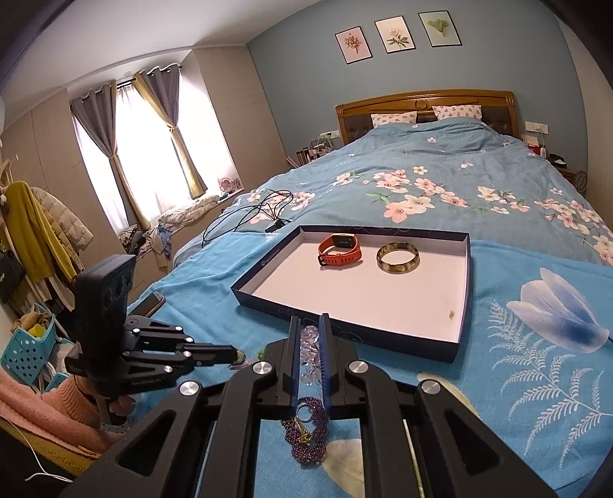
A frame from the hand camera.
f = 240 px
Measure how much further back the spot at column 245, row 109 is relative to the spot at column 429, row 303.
About 2.0 m.
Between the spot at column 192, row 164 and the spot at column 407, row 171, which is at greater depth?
The spot at column 192, row 164.
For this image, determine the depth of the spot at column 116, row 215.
About 1.7 m.
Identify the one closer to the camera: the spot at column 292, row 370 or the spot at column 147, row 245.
The spot at column 292, row 370.
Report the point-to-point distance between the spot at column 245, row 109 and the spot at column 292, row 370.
About 3.0 m.
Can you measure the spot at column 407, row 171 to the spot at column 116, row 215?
About 2.4 m.
